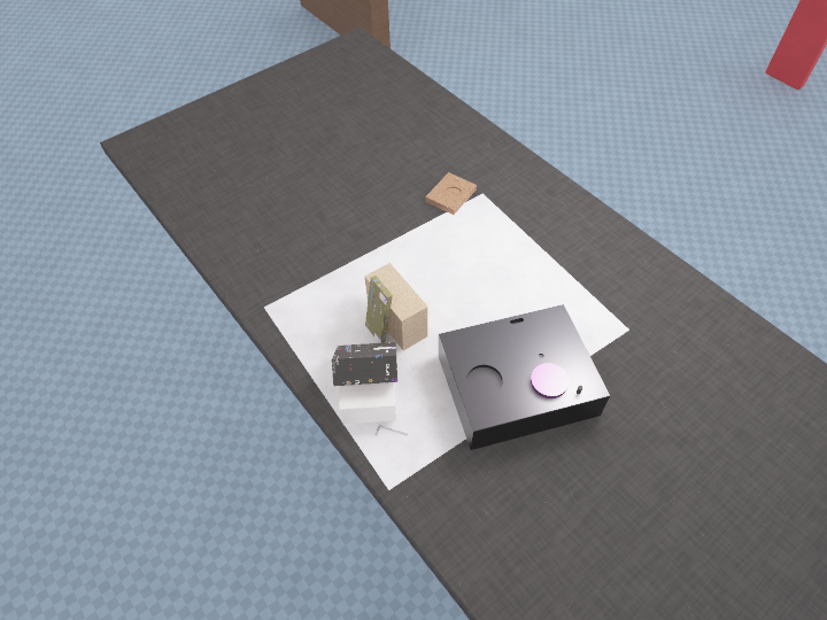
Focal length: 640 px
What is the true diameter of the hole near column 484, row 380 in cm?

4.7

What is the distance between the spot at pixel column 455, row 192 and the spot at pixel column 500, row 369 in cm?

39.1

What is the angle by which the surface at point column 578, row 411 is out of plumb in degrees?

0

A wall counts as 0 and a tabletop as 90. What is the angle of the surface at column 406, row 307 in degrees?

90

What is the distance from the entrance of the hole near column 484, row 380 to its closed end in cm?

0.7

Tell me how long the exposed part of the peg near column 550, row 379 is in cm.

0.7

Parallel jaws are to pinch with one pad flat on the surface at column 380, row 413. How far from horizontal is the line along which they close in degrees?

0

